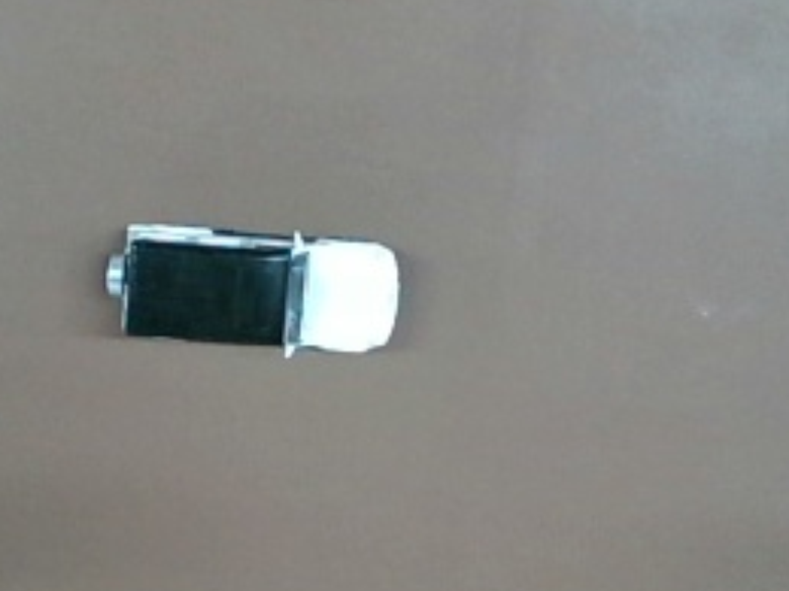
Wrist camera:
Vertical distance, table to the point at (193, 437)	0 mm
